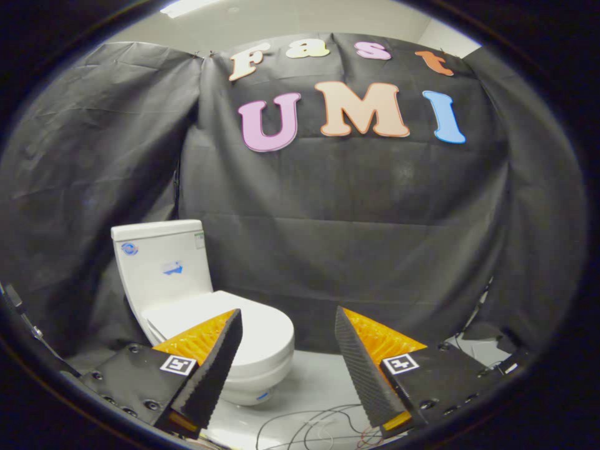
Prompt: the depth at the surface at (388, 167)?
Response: Looks like 0.657 meters.

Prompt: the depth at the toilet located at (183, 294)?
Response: Looks like 0.569 meters.

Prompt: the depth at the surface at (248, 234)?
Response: Looks like 0.841 meters.

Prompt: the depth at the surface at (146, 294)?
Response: Looks like 0.443 meters.

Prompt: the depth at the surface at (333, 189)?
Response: Looks like 0.731 meters.

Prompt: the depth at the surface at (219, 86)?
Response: Looks like 0.818 meters.

